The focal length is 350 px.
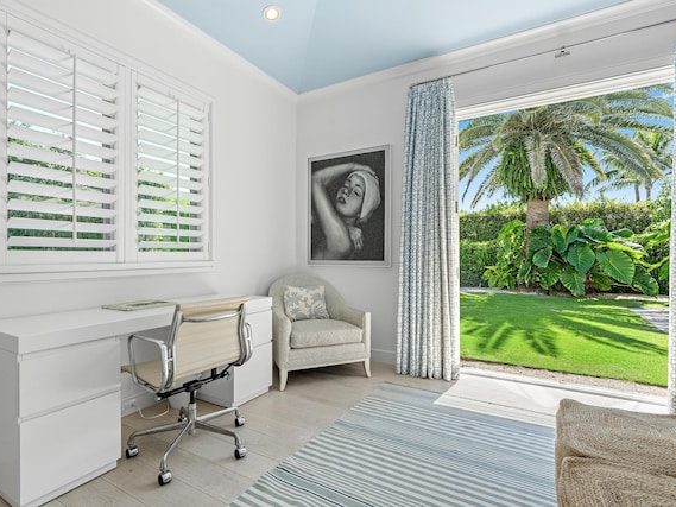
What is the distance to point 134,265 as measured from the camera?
8.33 feet

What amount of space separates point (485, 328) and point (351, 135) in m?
3.06

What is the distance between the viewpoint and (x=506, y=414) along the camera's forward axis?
248 cm

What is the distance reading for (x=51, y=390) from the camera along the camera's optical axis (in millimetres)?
1643

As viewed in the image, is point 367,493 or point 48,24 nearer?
point 367,493

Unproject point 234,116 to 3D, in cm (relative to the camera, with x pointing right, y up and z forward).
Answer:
(-98, 130, 336)

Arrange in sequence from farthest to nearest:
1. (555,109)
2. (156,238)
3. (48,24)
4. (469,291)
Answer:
(469,291), (555,109), (156,238), (48,24)

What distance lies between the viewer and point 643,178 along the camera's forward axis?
396 cm

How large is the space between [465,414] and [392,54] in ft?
10.5

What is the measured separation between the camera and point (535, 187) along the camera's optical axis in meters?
4.48

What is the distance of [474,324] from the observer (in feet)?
15.9

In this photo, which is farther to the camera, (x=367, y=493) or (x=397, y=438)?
(x=397, y=438)

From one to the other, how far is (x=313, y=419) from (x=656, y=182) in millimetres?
4503

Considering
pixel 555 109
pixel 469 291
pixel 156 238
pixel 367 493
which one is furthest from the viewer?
pixel 469 291

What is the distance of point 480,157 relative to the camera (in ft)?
15.0

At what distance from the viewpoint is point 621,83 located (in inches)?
106

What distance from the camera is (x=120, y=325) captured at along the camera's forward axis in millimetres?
1927

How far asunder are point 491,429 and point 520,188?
3354mm

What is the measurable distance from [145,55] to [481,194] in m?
4.20

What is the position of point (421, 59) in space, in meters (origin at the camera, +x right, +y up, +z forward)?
(0.80, 1.85, 3.35)

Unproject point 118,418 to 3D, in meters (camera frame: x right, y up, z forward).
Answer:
(-1.16, -0.88, 1.89)

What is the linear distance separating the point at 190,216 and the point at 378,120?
82.3 inches

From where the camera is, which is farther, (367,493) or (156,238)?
(156,238)
